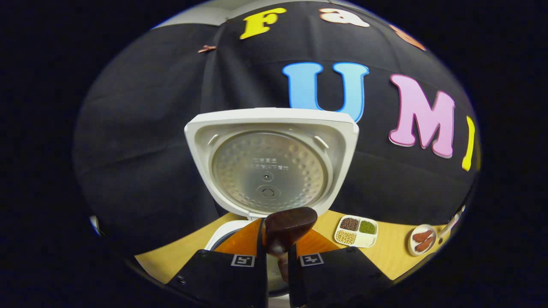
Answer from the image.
**Question:** Which of the two, the surface at (179, 208) or the surface at (196, 150), is further from the camera?
**Answer:** the surface at (179, 208)

**Question:** How far is the surface at (294, 64) located from the surface at (318, 81)?
**Answer:** 124 mm

**Question:** Which sits further from the lens, the surface at (294, 64) or the surface at (324, 128)?
**Answer:** the surface at (294, 64)

**Question:** Taking the surface at (233, 168) as the reference, how far behind it is the surface at (248, 59) in depth?
**Answer:** 232 mm

**Question:** how far away is the surface at (179, 208) from the surface at (248, 59)
**Answer:** 951 mm

**Question:** How far is the surface at (233, 168) from the surface at (324, 128)?
**Answer:** 139 mm

